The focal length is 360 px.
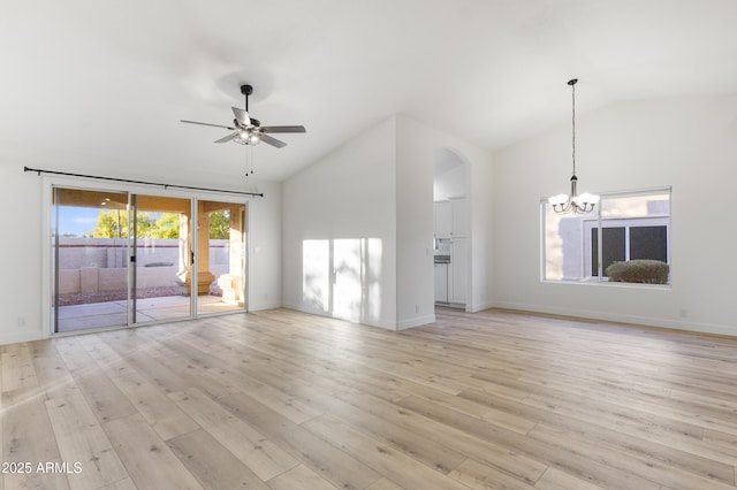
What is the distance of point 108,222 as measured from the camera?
18.2 feet

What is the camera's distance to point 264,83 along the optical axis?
4.22 m

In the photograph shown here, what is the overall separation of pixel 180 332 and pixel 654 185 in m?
7.61

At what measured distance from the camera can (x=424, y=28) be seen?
370cm

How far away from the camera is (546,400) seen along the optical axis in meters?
2.91

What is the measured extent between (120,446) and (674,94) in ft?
25.3

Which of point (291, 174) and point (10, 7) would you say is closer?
point (10, 7)

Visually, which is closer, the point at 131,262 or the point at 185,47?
the point at 185,47

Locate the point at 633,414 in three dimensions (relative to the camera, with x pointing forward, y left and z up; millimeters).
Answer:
(2670, -1949, -1247)

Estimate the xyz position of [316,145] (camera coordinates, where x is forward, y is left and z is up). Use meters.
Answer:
(6.05, 0.87, 1.66)

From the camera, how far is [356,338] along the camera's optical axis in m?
4.93

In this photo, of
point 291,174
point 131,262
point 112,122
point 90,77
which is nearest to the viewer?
point 90,77

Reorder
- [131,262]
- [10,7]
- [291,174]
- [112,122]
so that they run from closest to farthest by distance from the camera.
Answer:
[10,7], [112,122], [131,262], [291,174]

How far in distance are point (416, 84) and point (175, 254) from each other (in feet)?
15.5

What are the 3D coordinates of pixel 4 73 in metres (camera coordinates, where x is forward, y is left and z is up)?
(3.48, 3.49, 1.65)

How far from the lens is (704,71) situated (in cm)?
470

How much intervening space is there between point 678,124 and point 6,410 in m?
8.53

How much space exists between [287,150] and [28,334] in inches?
173

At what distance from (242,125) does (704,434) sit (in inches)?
182

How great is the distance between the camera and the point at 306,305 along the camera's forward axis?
6926mm

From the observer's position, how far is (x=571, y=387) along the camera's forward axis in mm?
3205

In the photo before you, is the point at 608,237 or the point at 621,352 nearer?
the point at 621,352

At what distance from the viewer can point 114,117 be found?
445cm
